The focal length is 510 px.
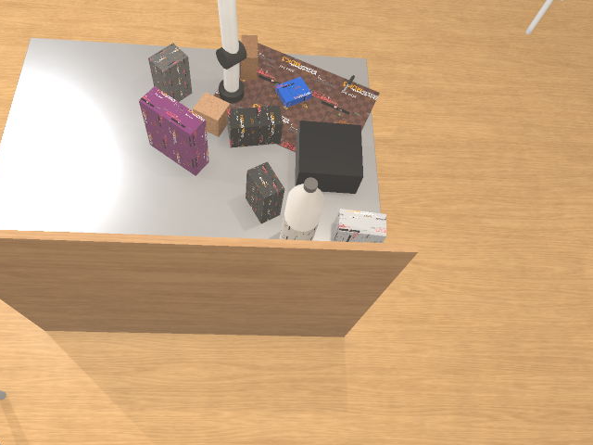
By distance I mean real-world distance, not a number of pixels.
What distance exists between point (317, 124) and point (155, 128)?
17.58 inches

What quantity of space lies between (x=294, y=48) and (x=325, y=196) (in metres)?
1.346

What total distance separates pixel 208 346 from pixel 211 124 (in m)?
0.845

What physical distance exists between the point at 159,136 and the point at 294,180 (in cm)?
39.3

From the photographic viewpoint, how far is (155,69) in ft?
4.630

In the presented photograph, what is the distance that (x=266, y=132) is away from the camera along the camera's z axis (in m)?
1.440

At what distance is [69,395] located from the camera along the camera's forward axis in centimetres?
172.8

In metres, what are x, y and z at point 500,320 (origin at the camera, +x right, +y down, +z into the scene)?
(0.807, 0.386, 2.032)

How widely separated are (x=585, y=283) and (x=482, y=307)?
47.6cm

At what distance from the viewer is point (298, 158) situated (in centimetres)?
138.1

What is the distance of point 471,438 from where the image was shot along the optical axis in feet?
5.990

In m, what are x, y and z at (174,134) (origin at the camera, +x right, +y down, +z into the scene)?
(-0.317, -0.228, 1.303)

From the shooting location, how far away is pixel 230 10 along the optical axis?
1.268 meters

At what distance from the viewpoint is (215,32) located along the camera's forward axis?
2519mm

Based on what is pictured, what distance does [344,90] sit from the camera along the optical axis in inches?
63.40

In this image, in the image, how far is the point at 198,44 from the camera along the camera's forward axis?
2.473 metres

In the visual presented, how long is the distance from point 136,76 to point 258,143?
44.9 centimetres

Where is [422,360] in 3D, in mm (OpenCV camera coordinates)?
(476, 519, 1927)
